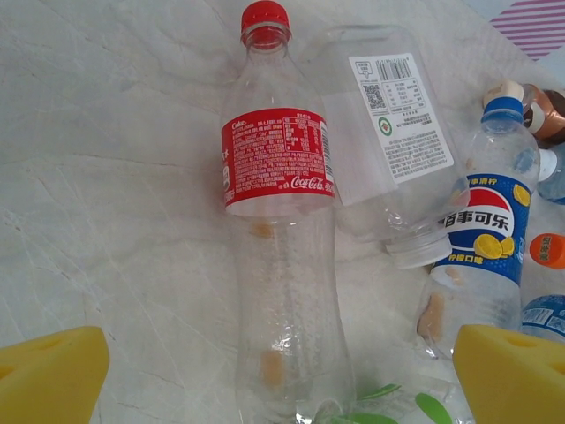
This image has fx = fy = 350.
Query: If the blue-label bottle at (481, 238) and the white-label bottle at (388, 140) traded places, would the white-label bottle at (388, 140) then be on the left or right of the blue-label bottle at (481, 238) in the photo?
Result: right
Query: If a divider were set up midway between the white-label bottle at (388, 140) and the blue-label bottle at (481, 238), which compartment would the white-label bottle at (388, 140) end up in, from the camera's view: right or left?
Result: left
